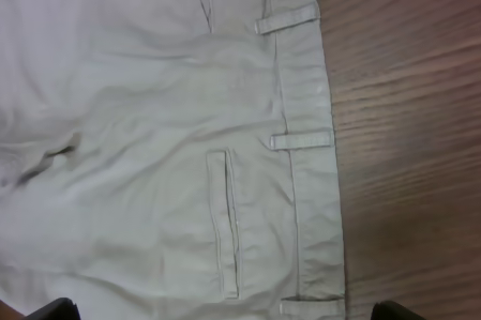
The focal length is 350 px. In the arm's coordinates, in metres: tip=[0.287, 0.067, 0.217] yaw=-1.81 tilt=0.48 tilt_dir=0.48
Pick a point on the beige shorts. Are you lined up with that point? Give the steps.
Beige shorts: at (152, 160)
Spot straight below the gripper: (307, 212)
Offset right in the picture ≈ -0.158 m
Offset up in the picture ≈ 0.046 m
Picture right, in the arm's axes = (cos(yaw), sin(yaw)) = (cos(-1.81), sin(-1.81)) = (-0.237, -0.972)
Picture up, in the arm's axes = (-sin(yaw), cos(yaw)) = (0.972, -0.237)
Move = offset right · picture right + offset up · picture up = -0.158 · (-0.237, -0.972) + 0.046 · (0.972, -0.237) = (0.082, 0.143) m
Target = tip + move = (0.287, 0.067) + (0.082, 0.143) = (0.369, 0.210) m
Distance to move = √(0.082² + 0.143²) = 0.165 m
Lined up (within 0.02 m)? 0.165 ≥ 0.02, so no
